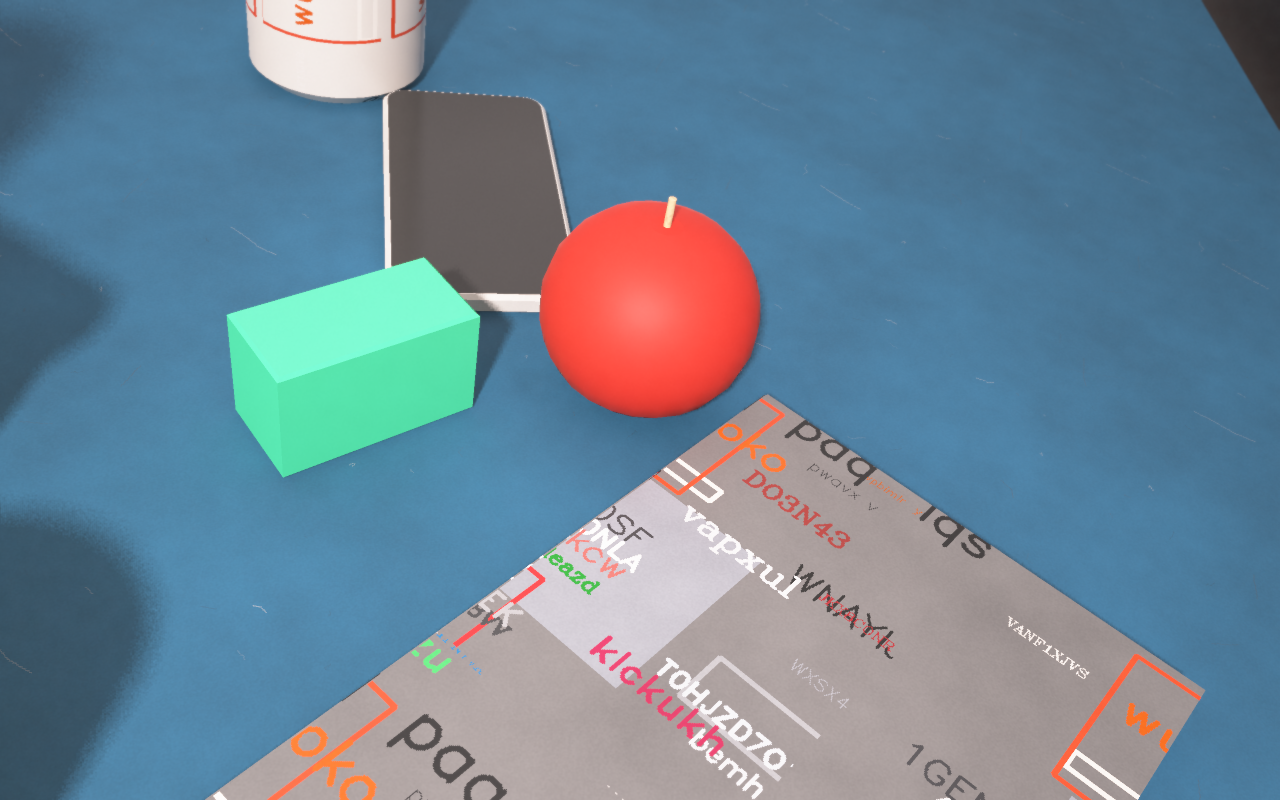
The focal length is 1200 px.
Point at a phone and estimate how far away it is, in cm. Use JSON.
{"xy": [473, 193], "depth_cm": 48.0}
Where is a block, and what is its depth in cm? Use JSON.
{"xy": [352, 363], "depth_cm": 35.2}
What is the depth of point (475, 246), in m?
0.454
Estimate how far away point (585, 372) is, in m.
0.378
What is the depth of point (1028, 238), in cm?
53.8
